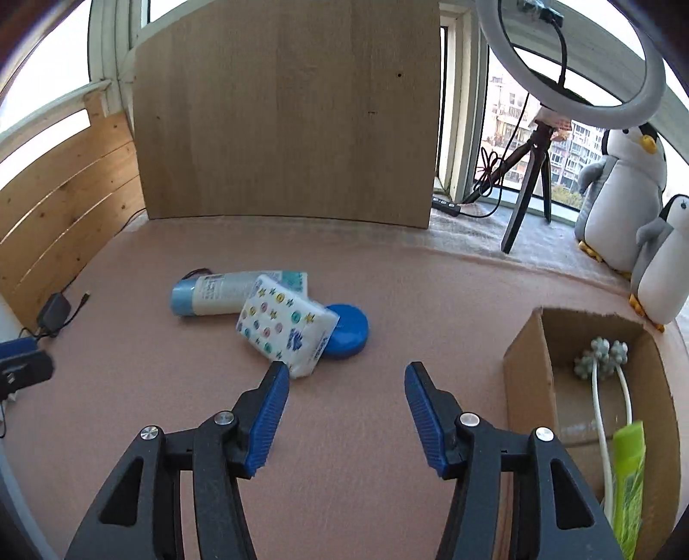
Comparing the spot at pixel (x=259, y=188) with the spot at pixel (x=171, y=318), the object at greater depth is the spot at pixel (x=259, y=188).
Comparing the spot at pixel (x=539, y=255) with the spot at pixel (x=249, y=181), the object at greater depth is the spot at pixel (x=249, y=181).
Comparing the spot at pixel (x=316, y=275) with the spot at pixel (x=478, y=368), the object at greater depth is the spot at pixel (x=316, y=275).
